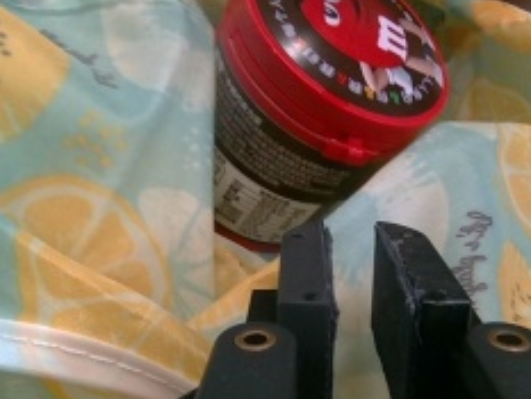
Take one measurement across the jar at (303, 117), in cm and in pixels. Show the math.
Physical size ≈ 5.8 cm
Edges: (217, 117), (436, 117)
Apparent size = 436 − 217 = 219 px
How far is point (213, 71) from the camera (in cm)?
13.2
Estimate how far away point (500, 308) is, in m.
0.141
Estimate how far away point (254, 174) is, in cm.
14.2
